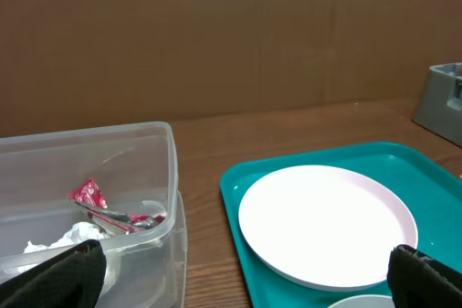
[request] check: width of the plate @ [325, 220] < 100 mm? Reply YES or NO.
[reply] NO.
